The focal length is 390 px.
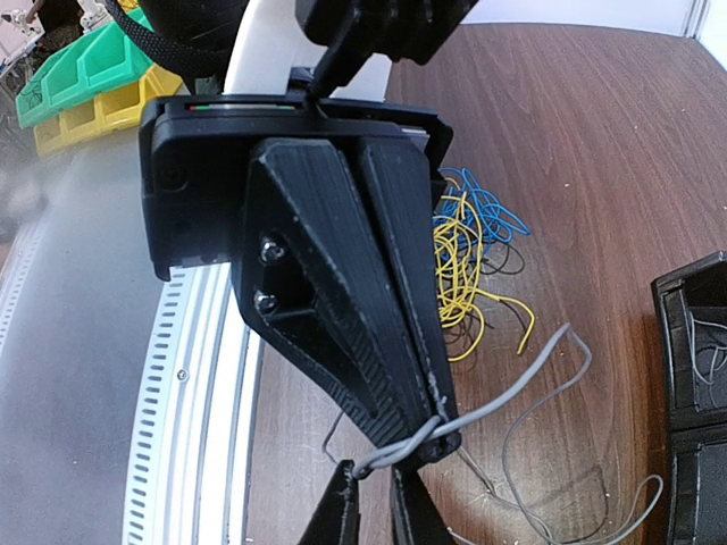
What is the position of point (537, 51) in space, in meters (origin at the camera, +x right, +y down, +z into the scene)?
(0.245, -0.318, 0.461)

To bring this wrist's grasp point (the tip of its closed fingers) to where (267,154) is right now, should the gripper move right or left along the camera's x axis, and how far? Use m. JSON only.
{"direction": "left", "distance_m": 0.024}

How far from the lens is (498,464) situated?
241 millimetres

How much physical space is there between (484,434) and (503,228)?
178 millimetres

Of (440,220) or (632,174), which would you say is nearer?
(440,220)

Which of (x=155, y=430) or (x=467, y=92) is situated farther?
(x=467, y=92)

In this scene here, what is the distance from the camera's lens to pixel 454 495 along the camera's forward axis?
0.236 m

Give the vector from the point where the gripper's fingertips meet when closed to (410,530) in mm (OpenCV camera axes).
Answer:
(6, -6, -32)

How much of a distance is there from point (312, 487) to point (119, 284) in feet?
1.031

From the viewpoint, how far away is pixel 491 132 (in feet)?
1.291

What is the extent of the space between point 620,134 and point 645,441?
1.085 feet

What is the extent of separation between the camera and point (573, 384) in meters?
0.256

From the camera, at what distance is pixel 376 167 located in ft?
0.302

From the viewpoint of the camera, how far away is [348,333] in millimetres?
81

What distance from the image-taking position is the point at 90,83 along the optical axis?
0.467 meters

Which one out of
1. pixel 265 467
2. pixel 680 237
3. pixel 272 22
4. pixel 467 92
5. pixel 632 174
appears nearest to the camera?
pixel 272 22

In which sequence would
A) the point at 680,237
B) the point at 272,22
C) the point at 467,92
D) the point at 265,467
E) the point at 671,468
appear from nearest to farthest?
1. the point at 272,22
2. the point at 671,468
3. the point at 265,467
4. the point at 680,237
5. the point at 467,92

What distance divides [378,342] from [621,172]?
15.39 inches

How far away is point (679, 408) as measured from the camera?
195mm

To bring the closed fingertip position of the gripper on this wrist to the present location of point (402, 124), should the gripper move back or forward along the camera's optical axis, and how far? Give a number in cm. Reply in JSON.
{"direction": "forward", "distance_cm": 3.2}

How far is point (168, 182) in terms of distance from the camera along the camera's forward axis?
0.272 feet

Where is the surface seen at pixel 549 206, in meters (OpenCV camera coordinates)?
(0.170, -0.061, 0.334)

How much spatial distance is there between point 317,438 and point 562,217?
0.287 meters

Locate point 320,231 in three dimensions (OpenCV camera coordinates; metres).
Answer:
(-0.010, -0.008, 0.079)

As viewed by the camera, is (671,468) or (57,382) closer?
(671,468)

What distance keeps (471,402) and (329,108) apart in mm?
233

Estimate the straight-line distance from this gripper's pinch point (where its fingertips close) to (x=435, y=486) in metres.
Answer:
0.185
